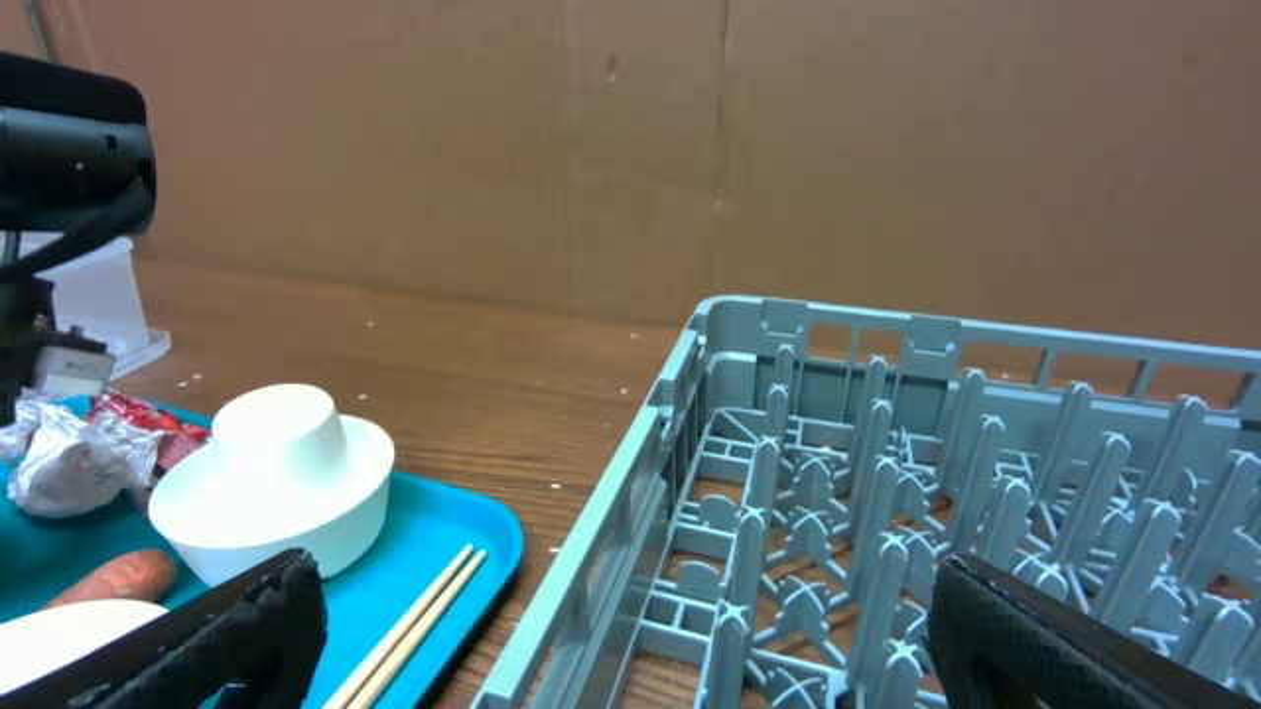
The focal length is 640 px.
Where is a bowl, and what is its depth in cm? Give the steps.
Pixel: (282, 485)
Edges: (213, 437), (355, 558)
Span in pixels = sqrt((355 - 213)^2 + (558 - 437)^2) = 187 px
Real span: about 9.4 cm
Distance = focal length * real span / span in pixels = 640 * 9.4 / 187 = 32.2 cm
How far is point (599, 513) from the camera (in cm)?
24.0
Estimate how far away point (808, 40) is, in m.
0.506
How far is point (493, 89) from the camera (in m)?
0.605
